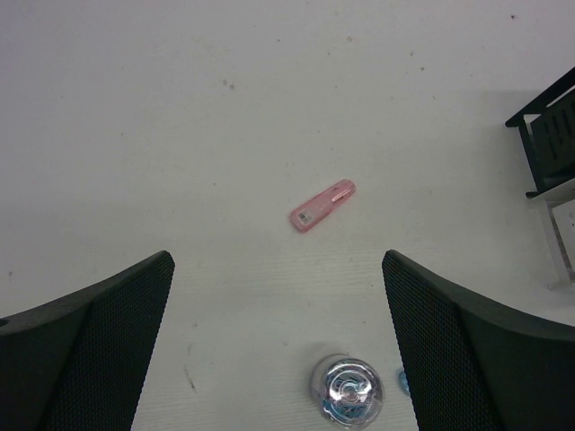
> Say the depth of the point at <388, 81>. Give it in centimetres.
The depth is 46.6 centimetres.
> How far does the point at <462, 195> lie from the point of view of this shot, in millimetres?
It's 425 millimetres away.
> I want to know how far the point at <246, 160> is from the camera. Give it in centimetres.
Depth: 41.0 centimetres.
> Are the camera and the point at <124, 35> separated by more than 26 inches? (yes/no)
no
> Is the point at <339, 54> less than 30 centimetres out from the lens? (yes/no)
no
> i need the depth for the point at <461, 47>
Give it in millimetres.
498 millimetres from the camera.
